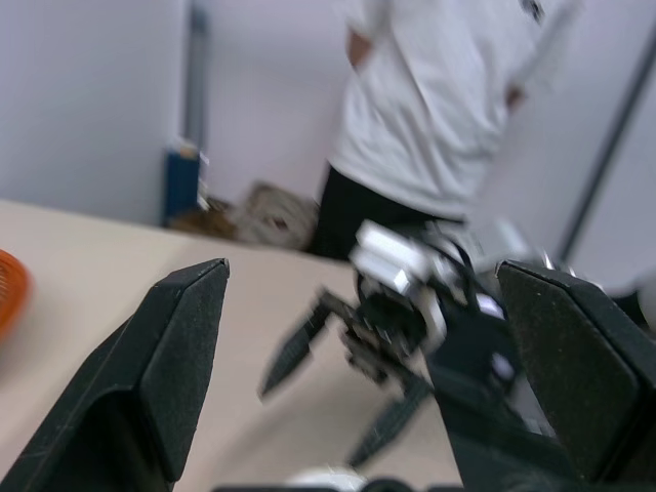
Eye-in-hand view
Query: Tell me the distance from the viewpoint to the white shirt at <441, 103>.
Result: 88.6 cm.
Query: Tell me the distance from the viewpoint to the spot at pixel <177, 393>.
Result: 6.9 cm.
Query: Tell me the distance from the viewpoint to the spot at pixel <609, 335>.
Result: 6.5 cm.
